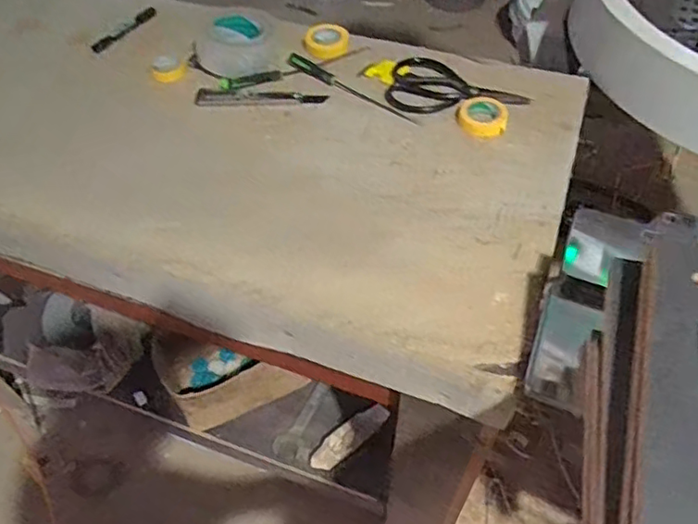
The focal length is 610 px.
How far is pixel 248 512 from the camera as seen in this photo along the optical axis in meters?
1.41

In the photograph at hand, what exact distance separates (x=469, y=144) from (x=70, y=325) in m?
1.01

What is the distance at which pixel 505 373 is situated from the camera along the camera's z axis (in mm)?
601

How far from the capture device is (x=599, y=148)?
2.02 m

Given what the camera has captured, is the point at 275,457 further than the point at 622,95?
Yes

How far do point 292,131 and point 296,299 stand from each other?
0.872ft

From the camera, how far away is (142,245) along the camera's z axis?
687mm

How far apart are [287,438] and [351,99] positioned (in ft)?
2.27

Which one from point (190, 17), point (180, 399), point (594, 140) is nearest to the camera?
point (190, 17)

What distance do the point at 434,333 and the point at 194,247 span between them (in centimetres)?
28.9

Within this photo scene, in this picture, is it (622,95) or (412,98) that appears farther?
(622,95)

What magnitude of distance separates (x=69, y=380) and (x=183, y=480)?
0.38m

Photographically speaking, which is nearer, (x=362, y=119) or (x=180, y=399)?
(x=362, y=119)

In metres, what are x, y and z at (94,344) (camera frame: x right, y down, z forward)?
(-0.507, 0.165, 1.209)

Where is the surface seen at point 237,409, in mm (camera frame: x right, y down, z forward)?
(-214, 283, 1160)

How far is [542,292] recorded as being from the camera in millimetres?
652

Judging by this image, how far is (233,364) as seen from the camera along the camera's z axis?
1.27 meters

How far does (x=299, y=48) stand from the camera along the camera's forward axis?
0.91 meters

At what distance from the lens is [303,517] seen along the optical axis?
4.578ft

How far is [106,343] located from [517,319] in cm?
90.5

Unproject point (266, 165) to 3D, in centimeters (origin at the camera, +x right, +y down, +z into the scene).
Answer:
(-10.9, -12.7, 79.3)

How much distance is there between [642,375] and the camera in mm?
428

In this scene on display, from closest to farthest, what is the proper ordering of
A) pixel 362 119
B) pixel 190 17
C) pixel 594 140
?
pixel 362 119
pixel 190 17
pixel 594 140
